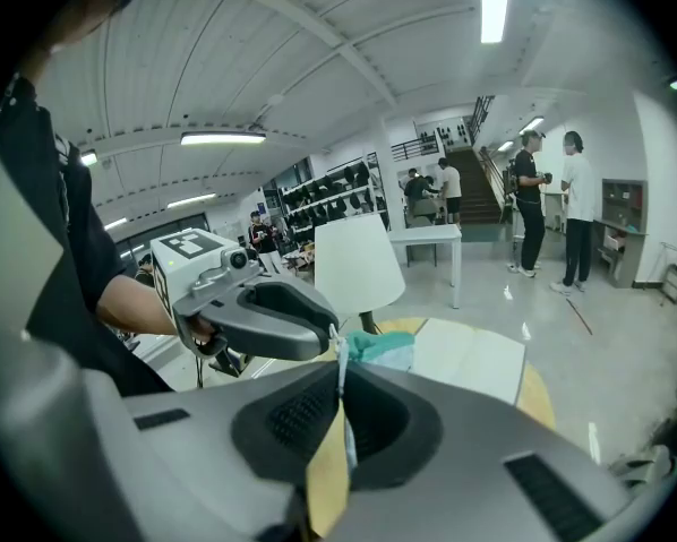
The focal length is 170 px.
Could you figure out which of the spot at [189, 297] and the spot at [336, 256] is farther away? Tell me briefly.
The spot at [336, 256], by depth.

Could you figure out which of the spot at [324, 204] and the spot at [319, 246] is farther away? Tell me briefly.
The spot at [324, 204], by depth.

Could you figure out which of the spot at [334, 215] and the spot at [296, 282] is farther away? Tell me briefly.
The spot at [334, 215], by depth.

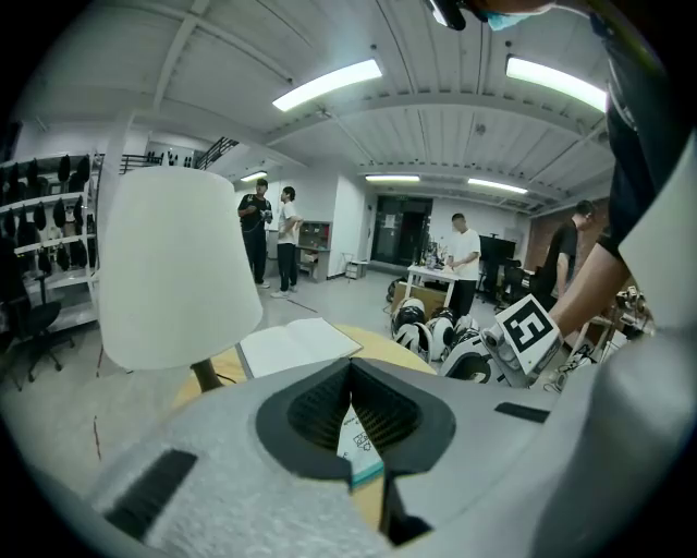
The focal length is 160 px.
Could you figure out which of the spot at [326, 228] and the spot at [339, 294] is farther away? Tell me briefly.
The spot at [326, 228], by depth.

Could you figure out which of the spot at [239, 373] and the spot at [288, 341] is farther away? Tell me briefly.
The spot at [288, 341], by depth.

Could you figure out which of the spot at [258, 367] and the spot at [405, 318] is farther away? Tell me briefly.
The spot at [405, 318], by depth.

